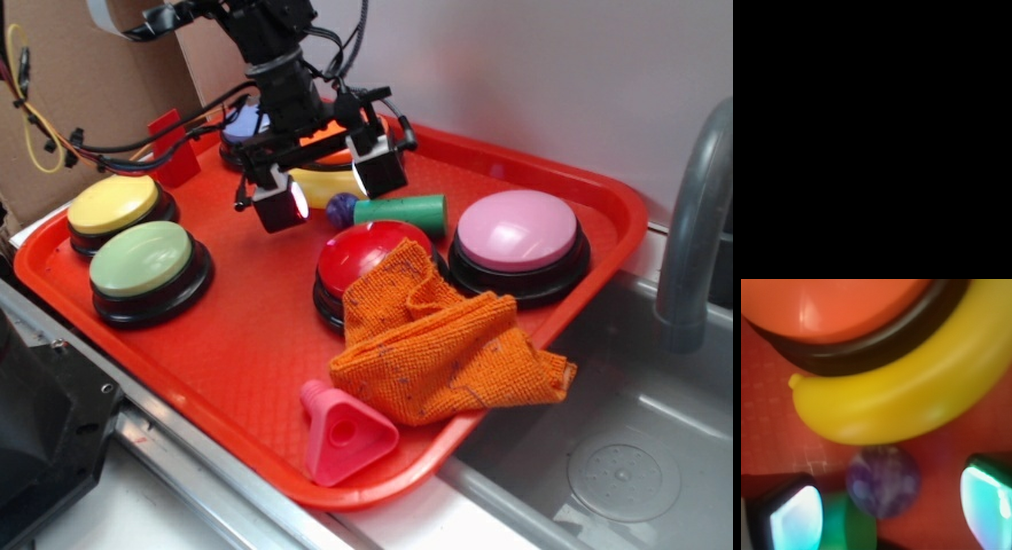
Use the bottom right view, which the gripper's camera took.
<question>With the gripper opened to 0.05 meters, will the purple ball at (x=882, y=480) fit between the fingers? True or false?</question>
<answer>True</answer>
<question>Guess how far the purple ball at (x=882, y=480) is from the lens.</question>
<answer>Somewhere near 6 centimeters.</answer>
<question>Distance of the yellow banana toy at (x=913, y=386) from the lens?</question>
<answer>Estimated at 5 centimeters.</answer>
